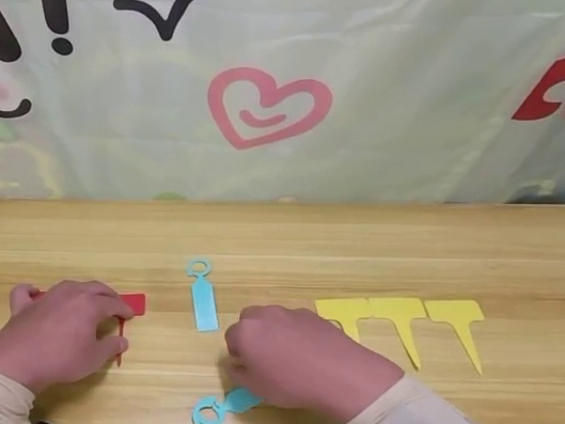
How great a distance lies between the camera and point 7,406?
1.081 feet

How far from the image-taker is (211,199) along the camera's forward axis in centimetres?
66.2

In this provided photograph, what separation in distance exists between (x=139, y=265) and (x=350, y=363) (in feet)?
1.006

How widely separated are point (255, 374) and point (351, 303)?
0.208 metres

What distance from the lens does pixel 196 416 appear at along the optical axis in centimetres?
44.5

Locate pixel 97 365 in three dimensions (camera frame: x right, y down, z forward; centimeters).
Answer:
(-16.9, 15.6, 42.7)

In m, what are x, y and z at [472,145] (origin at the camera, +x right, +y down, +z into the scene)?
(0.208, -0.080, 0.628)

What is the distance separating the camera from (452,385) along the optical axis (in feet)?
1.689

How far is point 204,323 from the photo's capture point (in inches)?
20.69

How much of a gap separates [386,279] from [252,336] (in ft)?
0.823

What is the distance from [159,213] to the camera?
0.638 m

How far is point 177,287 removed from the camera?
557mm

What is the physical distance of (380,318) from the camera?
0.562 m

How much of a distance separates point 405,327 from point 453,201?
0.236 metres

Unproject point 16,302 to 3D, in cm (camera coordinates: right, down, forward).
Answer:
(-25.7, 9.6, 44.5)

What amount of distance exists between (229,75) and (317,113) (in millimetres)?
105

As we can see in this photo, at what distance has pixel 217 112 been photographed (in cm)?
53.2

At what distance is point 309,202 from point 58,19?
1.247ft
